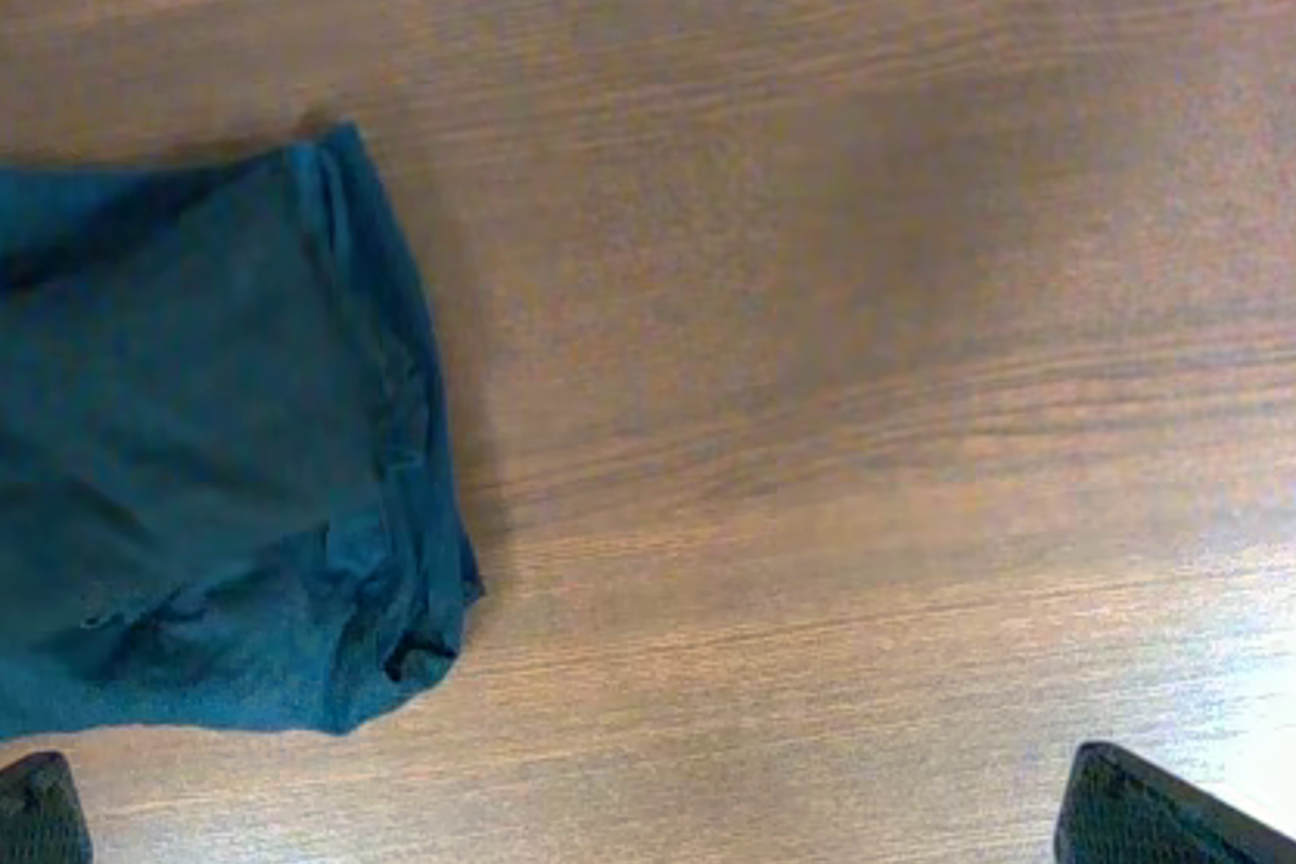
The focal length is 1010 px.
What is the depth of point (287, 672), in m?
0.424
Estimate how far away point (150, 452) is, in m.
0.409
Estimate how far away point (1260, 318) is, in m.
0.433
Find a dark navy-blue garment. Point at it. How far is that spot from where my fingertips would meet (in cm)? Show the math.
Where the fingertips would meet: at (572, 803), depth: about 9.5 cm
Dark navy-blue garment: at (119, 365), depth: about 40.5 cm
Ahead = object depth - fingertip depth = 40.5 - 9.5 = 31.0 cm
Right of the fingertips: about -18.5 cm
Down from the fingertips: about -6.6 cm
Total distance = sqrt(ahead^2 + right^2 + down^2) = sqrt(31.0^2 + (-18.5)^2 + (-6.6)^2) = 36.7 cm
